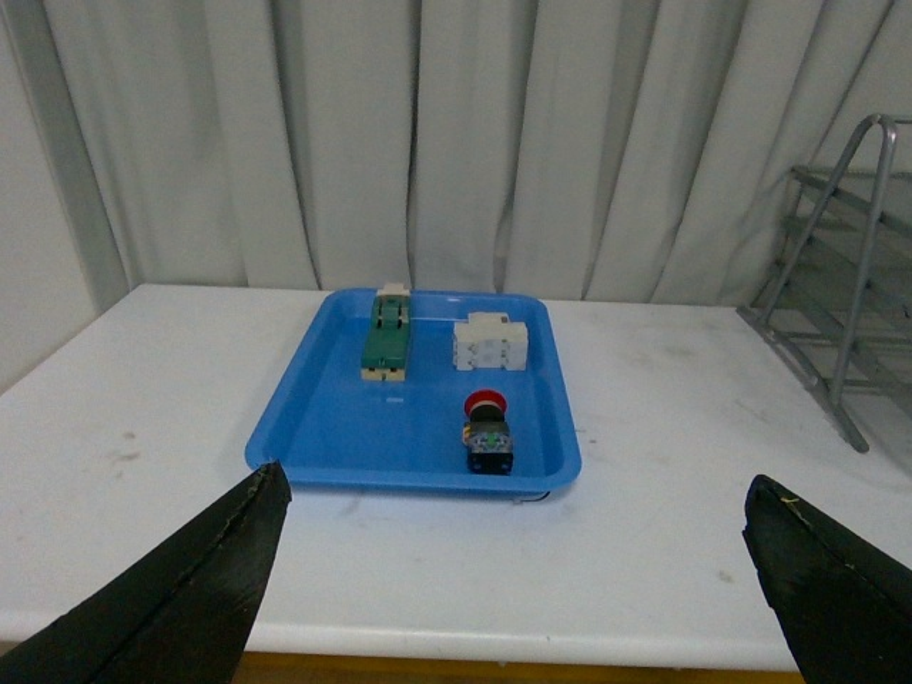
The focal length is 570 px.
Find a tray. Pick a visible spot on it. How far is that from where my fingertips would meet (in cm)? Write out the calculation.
Where the fingertips would meet: pixel (505, 470), depth: about 10.2 cm
Tray: pixel (337, 428), depth: about 51.4 cm
Ahead = object depth - fingertip depth = 51.4 - 10.2 = 41.2 cm
Right of the fingertips: about -11.6 cm
Down from the fingertips: about 4.9 cm
Distance = sqrt(ahead^2 + right^2 + down^2) = sqrt(41.2^2 + (-11.6)^2 + 4.9^2) = 43.1 cm
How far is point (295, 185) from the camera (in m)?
0.665
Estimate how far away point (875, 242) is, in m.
0.555
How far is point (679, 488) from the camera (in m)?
0.464
